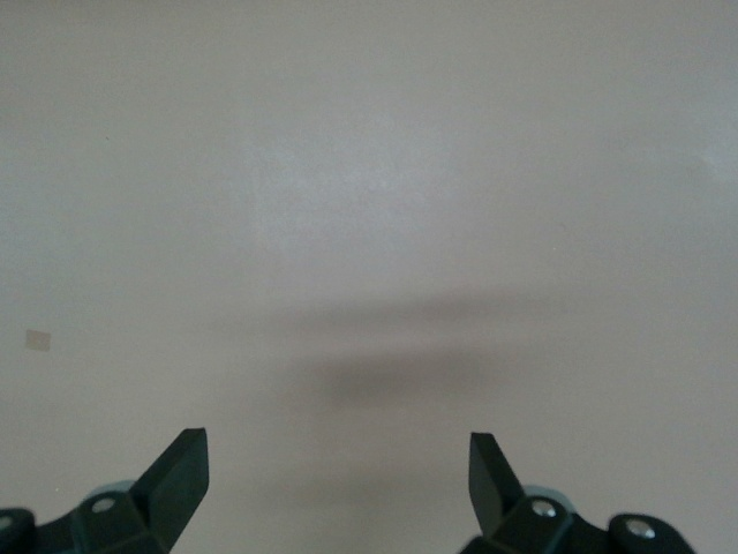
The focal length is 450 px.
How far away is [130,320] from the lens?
54.3 cm

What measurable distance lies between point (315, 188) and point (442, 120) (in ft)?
0.556

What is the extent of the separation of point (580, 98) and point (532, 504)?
53.6cm

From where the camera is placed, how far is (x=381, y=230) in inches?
21.00

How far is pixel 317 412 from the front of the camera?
0.551 metres

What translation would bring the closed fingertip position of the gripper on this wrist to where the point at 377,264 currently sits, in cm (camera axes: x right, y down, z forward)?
(1.8, -7.6, 37.3)

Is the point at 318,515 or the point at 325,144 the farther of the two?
the point at 318,515

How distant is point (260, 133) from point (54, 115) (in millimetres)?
244

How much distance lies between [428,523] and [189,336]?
0.380m

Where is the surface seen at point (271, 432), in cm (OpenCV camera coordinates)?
(-12.5, 19.1, 55.3)

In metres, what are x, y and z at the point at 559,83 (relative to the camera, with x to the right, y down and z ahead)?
(0.221, -0.229, 0.520)

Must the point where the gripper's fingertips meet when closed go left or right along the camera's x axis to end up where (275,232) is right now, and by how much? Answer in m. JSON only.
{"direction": "left", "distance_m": 0.105}

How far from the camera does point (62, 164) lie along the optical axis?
1.730ft

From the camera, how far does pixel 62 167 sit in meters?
0.528

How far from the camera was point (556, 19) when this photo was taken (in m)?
0.514

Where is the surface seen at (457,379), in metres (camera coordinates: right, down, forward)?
(0.105, 0.123, 0.547)

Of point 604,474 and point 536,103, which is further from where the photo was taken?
point 604,474

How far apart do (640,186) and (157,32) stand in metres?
0.598

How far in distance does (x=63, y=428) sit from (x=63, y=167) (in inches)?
12.67

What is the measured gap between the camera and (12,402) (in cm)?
55.1

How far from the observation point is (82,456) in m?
0.556

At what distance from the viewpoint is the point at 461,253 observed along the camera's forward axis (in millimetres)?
536

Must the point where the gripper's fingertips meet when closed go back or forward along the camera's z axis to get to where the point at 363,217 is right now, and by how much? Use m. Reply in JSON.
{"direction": "forward", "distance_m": 0.368}

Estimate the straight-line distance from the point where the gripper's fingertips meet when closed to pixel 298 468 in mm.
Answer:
439
